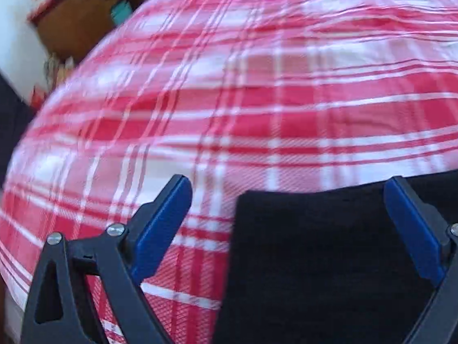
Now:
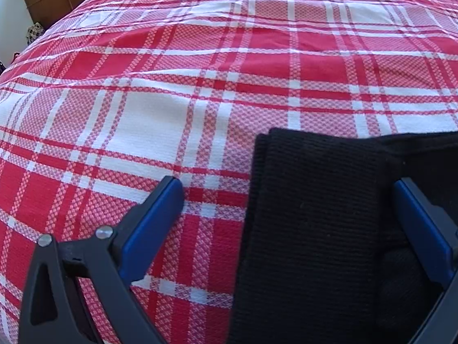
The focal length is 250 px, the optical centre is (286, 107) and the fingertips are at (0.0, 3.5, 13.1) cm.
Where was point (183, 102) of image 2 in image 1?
[189, 166]
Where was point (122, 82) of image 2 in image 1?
[141, 150]
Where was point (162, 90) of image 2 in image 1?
[172, 155]
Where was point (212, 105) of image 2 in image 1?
[210, 168]
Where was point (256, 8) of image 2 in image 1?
[246, 63]
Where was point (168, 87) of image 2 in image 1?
[176, 152]
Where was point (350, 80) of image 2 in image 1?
[322, 135]
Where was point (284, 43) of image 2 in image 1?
[269, 100]
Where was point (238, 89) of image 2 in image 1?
[230, 151]
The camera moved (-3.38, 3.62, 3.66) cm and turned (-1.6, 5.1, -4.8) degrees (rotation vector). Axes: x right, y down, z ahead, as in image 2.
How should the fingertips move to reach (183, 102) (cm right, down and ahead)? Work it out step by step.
Match in image 1: (189, 166)
Lens distortion: too large to triangulate
Depth by eye ≈ 13.6 cm
Right of the camera ≈ -5.9 cm
Down from the camera ≈ -0.3 cm
From the fingertips = (right, down, depth) - fingertips = (-5.9, -0.3, 13.6) - (0.0, 3.5, 13.1) = (-5.9, -3.8, 0.5) cm
Between the fingers? no
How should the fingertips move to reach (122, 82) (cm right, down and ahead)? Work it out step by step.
Match in image 1: (141, 150)
Lens distortion: too large to triangulate
Depth by eye ≈ 13.9 cm
Right of the camera ≈ -10.8 cm
Down from the camera ≈ -1.6 cm
From the fingertips = (right, down, depth) - fingertips = (-10.8, -1.6, 13.9) - (0.0, 3.5, 13.1) = (-10.8, -5.1, 0.8) cm
Between the fingers? no
